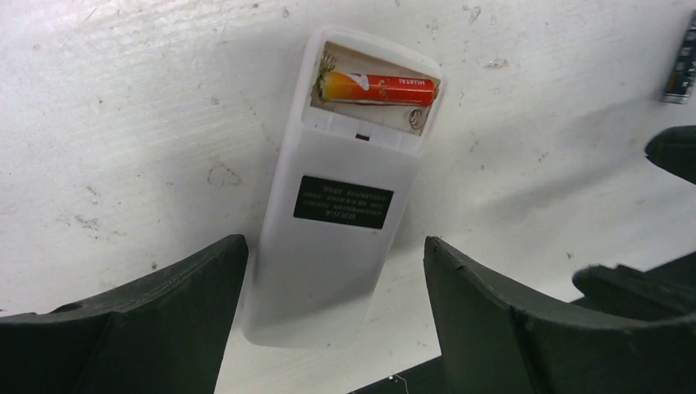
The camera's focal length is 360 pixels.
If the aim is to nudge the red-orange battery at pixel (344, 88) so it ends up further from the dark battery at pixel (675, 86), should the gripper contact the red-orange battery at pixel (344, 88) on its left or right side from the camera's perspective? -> right
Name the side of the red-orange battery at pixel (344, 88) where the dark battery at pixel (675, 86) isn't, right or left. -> left
